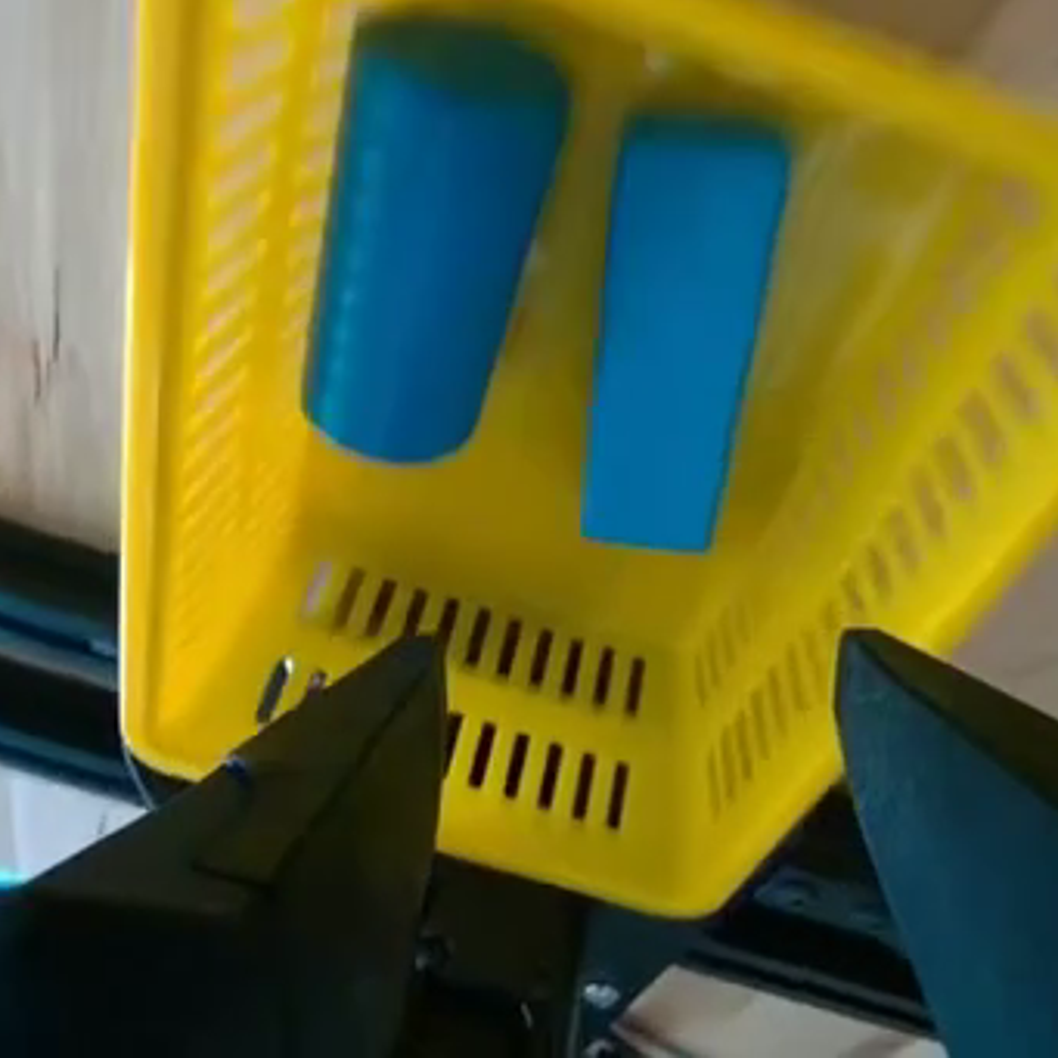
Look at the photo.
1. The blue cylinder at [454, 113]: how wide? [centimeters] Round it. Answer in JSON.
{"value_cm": 3}
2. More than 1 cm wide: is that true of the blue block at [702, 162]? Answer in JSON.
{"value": true}
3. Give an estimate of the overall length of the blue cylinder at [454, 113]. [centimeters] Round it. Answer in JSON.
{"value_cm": 6}
